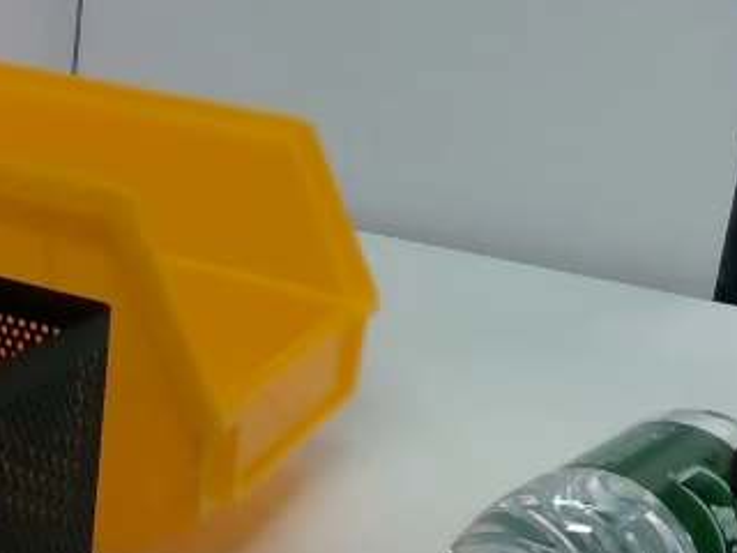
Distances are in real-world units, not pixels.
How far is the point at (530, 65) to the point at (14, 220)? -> ~46.1 cm
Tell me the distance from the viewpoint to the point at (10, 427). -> ~28.1 cm
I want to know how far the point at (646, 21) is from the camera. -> ~77.7 cm
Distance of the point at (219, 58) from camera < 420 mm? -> no
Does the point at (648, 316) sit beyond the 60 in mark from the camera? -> no
